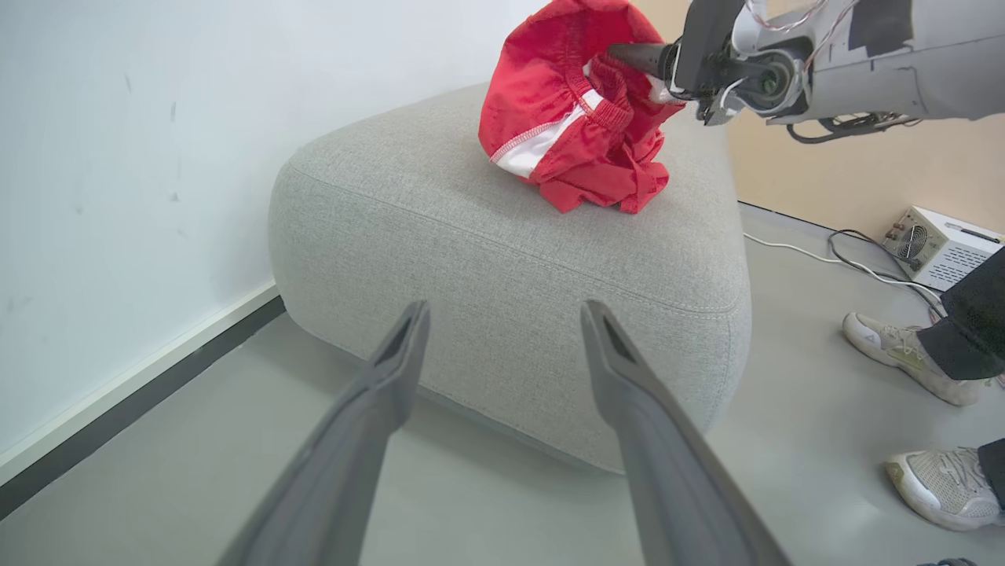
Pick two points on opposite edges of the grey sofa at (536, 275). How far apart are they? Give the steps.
Physical size ~ 51.4 cm
Edges: (269, 236), (752, 308)
Size in the image = sqrt((752 - 269)**2 + (308 - 236)**2) = 488 px
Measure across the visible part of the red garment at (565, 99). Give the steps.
Physical size ~ 16.7 cm
Edges: (490, 83), (665, 121)
Size in the image = sqrt((665 - 490)**2 + (121 - 83)**2) = 179 px
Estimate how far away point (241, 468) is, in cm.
45.0
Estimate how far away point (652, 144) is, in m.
0.386
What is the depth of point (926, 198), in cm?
106.3
